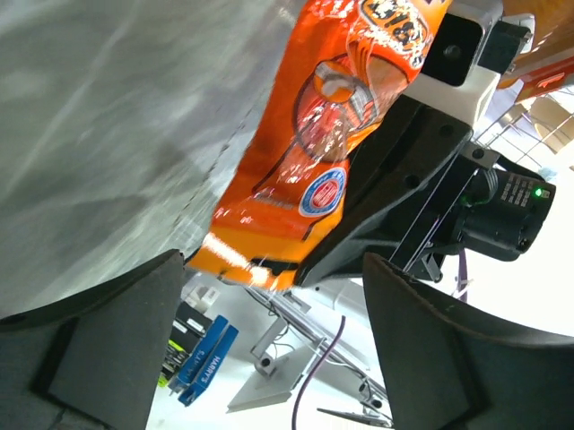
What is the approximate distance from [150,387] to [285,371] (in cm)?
90.3

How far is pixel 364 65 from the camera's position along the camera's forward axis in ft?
0.368

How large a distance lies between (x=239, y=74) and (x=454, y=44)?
0.123 m

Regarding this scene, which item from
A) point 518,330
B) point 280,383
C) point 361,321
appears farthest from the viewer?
point 280,383

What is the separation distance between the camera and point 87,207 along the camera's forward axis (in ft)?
0.354

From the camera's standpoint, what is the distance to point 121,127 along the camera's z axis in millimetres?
94

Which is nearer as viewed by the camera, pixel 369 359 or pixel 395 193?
pixel 395 193

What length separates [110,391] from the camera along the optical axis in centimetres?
8.6

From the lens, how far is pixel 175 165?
5.95 inches

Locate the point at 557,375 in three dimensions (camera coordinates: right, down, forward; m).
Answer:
(0.035, 0.021, 0.045)

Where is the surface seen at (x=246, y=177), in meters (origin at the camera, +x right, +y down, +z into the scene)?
(-0.014, -0.014, 0.124)

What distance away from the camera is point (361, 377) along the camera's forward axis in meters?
0.987

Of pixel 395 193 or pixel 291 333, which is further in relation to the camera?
pixel 291 333

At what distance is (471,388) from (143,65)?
0.096 m

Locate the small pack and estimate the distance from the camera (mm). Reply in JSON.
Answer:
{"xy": [304, 170], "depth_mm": 126}

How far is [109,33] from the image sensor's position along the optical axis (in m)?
0.067

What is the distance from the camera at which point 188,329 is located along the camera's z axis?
84.2cm

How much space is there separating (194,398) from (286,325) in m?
0.308
